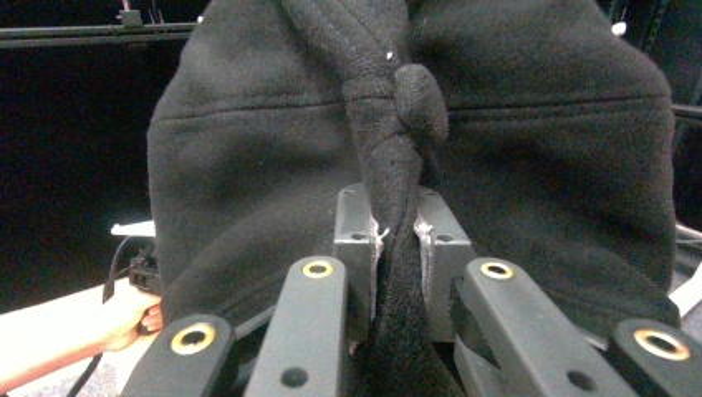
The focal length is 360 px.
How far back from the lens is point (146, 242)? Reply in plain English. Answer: Its depth is about 49.3cm.
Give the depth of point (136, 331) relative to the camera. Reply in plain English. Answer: Its depth is about 47.1cm.
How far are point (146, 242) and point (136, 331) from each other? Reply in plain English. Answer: I get 11.7cm.
